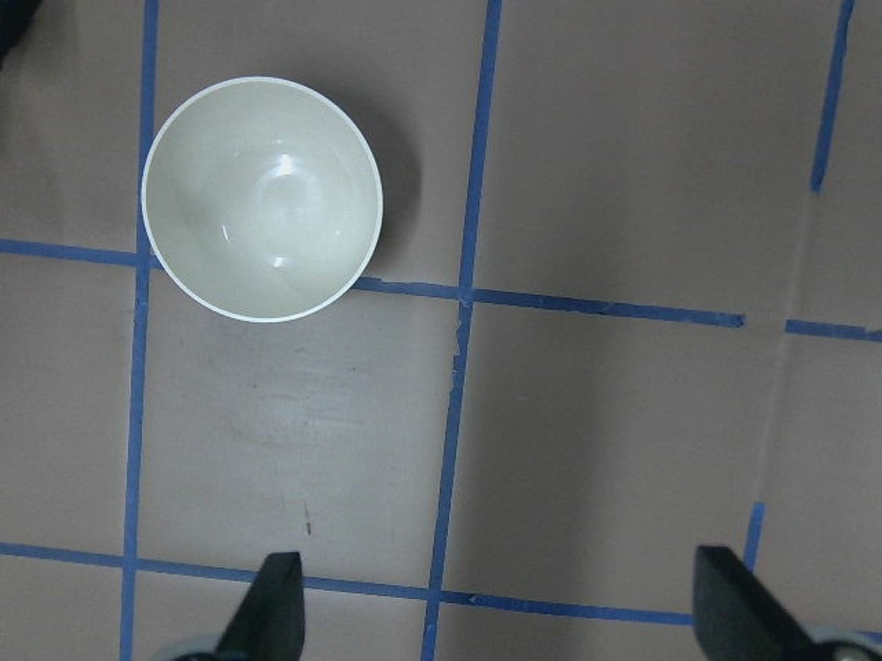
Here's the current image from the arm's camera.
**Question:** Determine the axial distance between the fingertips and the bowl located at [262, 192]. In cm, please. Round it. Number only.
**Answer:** 31

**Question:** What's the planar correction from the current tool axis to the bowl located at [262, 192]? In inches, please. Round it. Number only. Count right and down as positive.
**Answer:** -6, -5

